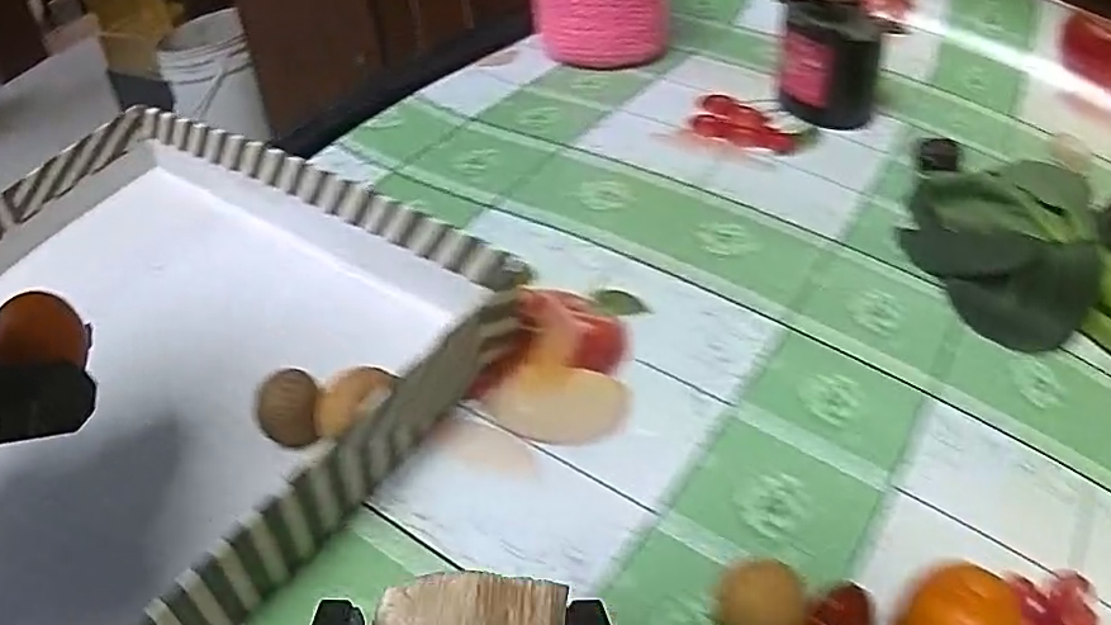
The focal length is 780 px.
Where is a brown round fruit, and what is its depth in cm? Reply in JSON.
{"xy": [283, 411], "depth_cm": 23.0}
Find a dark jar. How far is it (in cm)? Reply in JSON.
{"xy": [831, 45], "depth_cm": 31.5}
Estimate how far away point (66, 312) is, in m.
0.19
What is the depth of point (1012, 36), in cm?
34.5
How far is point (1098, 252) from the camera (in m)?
0.21
